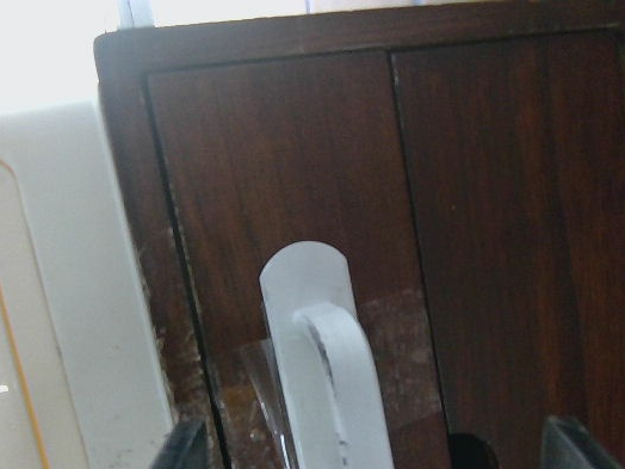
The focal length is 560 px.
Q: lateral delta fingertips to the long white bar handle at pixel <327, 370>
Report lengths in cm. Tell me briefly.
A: Roughly 1.3 centimetres to the left.
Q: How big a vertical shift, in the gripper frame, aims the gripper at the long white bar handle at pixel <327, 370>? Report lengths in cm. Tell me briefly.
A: I'd say 1.5 centimetres up.
